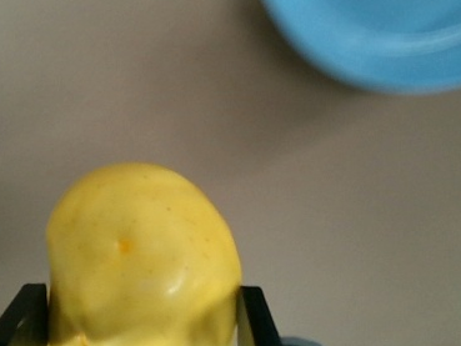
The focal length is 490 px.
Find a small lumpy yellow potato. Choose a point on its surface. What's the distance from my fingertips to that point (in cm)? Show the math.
Where the fingertips would meet: at (145, 309), depth ~ 16.4 cm
Small lumpy yellow potato: at (144, 261), depth ~ 13.9 cm
Ahead = object depth - fingertip depth = 13.9 - 16.4 = -2.5 cm
Right of the fingertips ~ 0.1 cm
Down from the fingertips ~ -2.3 cm
Distance = sqrt(ahead**2 + right**2 + down**2) = sqrt((-2.5)**2 + 0.1**2 + (-2.3)**2) = 3.4 cm
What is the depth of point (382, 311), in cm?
38.9
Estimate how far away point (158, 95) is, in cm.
29.9
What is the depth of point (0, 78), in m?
0.293
